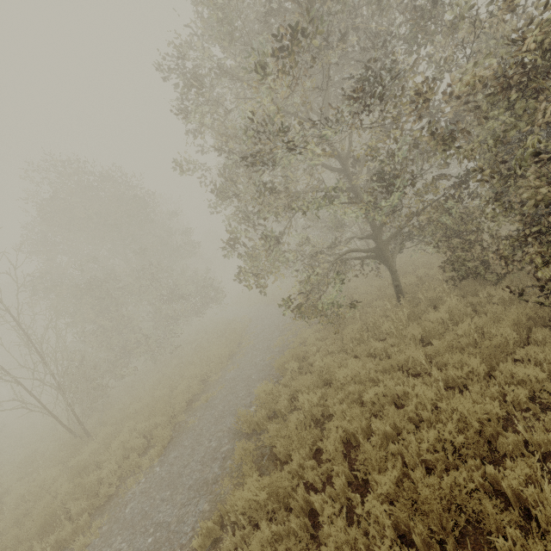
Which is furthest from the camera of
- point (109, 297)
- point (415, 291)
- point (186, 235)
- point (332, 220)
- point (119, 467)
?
point (186, 235)

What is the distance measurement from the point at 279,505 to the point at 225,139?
814cm

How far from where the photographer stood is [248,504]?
175 inches

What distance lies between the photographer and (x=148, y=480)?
7094 mm

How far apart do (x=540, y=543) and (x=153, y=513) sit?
21.6 ft

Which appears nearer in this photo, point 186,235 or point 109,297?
point 109,297

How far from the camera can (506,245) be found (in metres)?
6.70

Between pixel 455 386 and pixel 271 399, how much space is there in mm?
4305

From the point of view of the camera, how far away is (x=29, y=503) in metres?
7.73

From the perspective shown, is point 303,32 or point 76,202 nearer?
point 303,32

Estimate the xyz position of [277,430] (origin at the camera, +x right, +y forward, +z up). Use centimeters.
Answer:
(5, 621, -348)

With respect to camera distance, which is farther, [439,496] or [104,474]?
[104,474]

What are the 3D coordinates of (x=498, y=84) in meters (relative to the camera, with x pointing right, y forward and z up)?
(3.21, 3.98, 2.75)

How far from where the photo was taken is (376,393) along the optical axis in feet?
19.8

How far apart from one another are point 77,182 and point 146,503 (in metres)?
18.9

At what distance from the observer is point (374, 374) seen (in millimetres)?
6652

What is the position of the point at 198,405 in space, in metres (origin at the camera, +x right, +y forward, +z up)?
(-2.82, 10.07, -4.74)

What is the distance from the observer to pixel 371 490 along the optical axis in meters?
4.29

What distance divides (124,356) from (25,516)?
29.2 ft

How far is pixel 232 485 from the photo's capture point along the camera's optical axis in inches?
223

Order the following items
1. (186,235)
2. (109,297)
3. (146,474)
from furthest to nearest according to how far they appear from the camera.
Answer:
(186,235) → (109,297) → (146,474)

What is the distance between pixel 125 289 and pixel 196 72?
1382 cm

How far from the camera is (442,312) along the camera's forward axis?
24.0 feet
